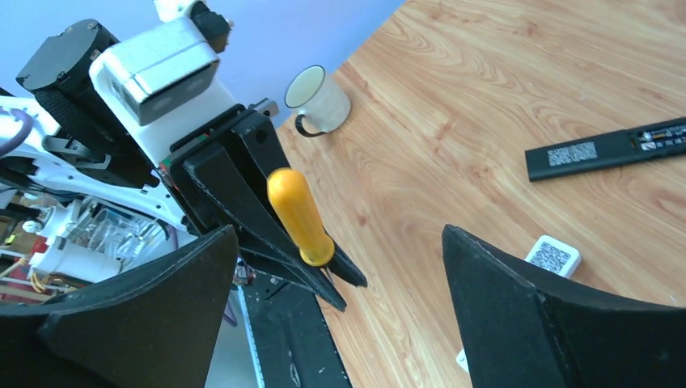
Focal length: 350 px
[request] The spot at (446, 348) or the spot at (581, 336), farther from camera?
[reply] The spot at (446, 348).
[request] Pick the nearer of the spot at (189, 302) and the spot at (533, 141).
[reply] The spot at (189, 302).
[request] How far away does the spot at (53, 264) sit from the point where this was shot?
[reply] 0.776m.
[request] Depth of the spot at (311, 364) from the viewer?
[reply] 0.434m.
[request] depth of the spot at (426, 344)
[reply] 0.369m.
